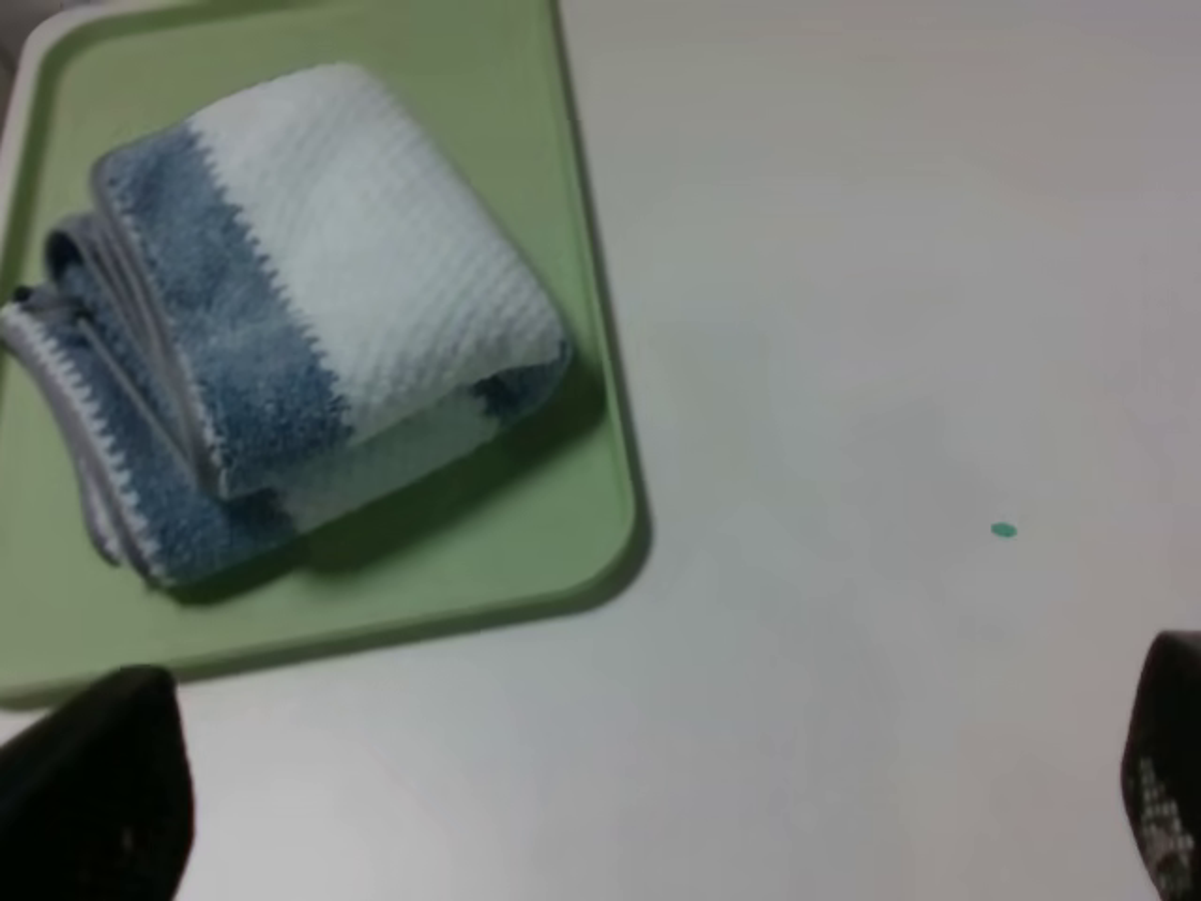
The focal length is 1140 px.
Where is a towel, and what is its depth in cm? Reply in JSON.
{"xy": [286, 318], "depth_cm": 38.8}
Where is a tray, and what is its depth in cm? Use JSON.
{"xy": [528, 530], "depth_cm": 42.1}
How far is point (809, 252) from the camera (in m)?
0.489
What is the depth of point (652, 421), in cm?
44.7
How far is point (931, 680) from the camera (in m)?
0.379
